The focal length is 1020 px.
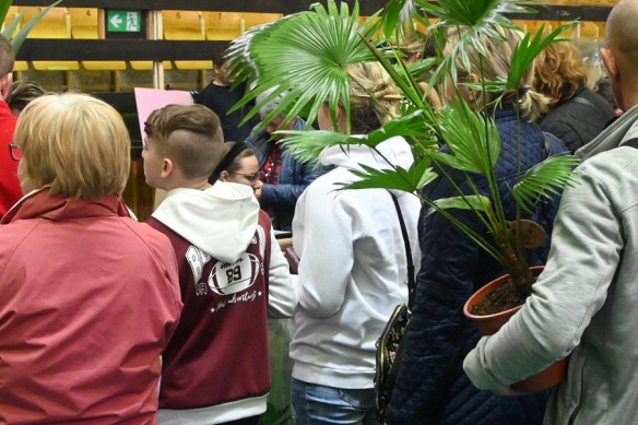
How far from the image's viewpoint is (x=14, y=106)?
326 cm

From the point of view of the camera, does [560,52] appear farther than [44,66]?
No

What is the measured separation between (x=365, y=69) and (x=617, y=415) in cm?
113

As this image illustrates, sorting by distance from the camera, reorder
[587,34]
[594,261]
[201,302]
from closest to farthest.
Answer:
[594,261] → [201,302] → [587,34]

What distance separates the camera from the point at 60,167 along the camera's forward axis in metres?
1.80

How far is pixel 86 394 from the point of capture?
1804 mm

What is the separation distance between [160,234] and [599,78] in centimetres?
346

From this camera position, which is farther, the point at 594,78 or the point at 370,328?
the point at 594,78

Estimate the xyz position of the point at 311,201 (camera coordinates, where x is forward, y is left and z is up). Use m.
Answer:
(2.44, 0.02, 0.03)

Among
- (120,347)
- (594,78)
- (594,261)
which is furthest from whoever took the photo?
(594,78)

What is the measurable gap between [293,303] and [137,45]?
4204 millimetres

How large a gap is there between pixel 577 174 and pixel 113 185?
0.82m

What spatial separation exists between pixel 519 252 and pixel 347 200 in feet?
2.49

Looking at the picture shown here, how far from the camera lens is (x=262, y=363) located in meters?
2.34

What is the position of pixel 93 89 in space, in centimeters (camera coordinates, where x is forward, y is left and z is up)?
(647, 142, 78)

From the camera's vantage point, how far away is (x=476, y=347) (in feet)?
5.50

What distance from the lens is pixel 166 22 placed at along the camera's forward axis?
712cm

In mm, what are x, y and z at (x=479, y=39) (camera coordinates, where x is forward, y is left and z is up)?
(1717, -271, 293)

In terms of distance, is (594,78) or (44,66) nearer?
(594,78)

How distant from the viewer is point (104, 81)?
21.4ft

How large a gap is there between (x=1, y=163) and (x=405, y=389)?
48.2 inches

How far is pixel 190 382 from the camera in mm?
2219

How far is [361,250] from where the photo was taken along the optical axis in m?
2.53
